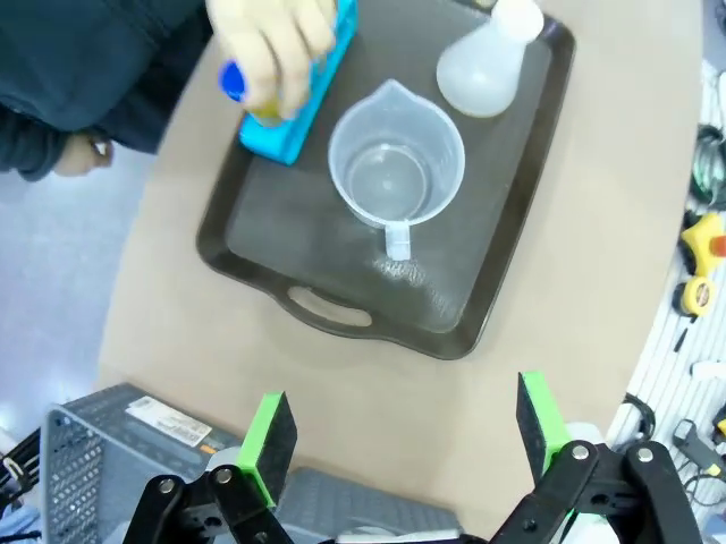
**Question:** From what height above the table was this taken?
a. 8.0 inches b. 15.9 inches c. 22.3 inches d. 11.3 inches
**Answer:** b

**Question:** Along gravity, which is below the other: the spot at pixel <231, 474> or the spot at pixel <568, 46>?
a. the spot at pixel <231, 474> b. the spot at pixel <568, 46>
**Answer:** b

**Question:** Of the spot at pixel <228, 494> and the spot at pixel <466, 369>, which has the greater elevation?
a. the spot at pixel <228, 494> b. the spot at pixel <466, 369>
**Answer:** a

